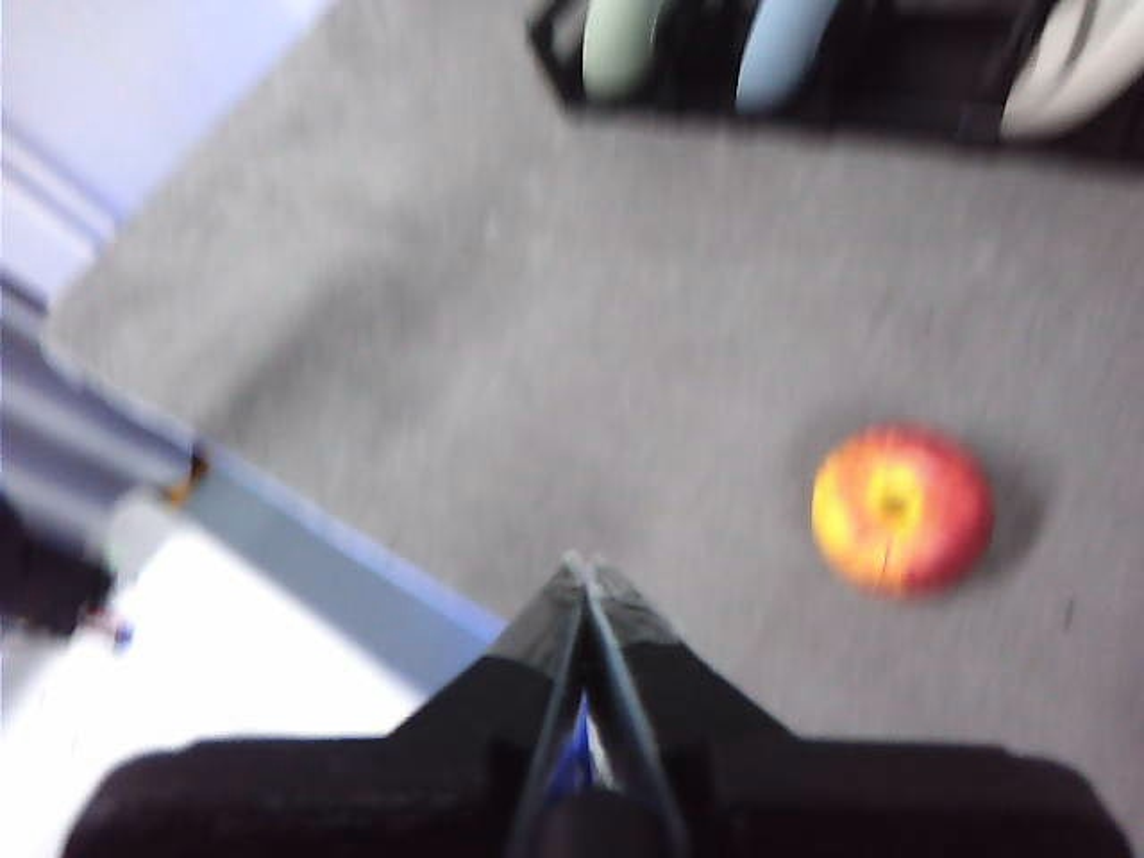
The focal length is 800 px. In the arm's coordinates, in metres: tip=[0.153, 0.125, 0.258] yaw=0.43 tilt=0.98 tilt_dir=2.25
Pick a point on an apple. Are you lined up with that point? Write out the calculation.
Apple: at (898, 508)
Going straight down, the gripper lands at: (793, 799)
Offset right in the picture: about 0.062 m
Offset up in the picture: about 0.096 m
Picture right, in the arm's axes = (cos(yaw), sin(yaw)) = (cos(0.43), sin(0.43)) = (0.909, 0.417)
Picture up, in the arm's axes = (-sin(yaw), cos(yaw)) = (-0.417, 0.909)
Move = offset right * picture right + offset up * picture up = 0.062 * (0.909, 0.417) + 0.096 * (-0.417, 0.909) = (0.016, 0.113) m
New position = tip + move = (0.153, 0.125) + (0.016, 0.113) = (0.169, 0.238) m
Distance to move = sqrt(0.016^2 + 0.113^2) = 0.114 m
Lined up (within 0.02 m)? 0.114 >= 0.02, so no
